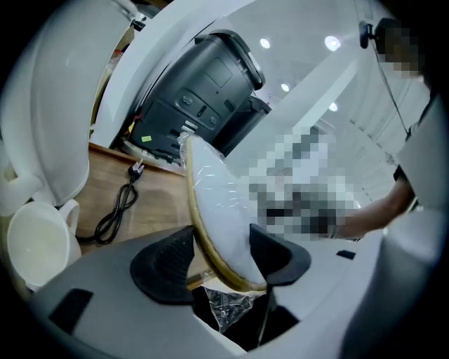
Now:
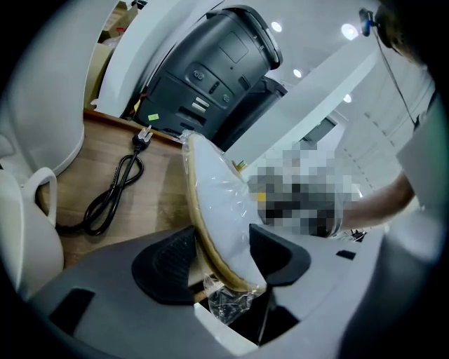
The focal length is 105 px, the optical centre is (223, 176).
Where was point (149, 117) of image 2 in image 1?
[143, 138]
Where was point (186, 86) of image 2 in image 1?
[176, 111]
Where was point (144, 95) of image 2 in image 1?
[137, 117]
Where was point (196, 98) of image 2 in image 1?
[186, 121]
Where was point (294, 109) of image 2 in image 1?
[276, 127]
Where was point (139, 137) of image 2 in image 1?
[134, 168]
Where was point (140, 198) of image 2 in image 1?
[136, 218]
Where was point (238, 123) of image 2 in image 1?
[226, 141]
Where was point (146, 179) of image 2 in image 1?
[141, 203]
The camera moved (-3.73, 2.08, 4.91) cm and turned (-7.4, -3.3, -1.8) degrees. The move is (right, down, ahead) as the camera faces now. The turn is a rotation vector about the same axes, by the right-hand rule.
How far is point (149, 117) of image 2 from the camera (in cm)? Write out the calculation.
Same point in image 1: (143, 138)
Lens distortion: too large to triangulate
Depth by eye ~ 49.1 cm
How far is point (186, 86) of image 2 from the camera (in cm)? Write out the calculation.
Same point in image 1: (176, 111)
Lens distortion: too large to triangulate
Depth by eye ~ 44.3 cm
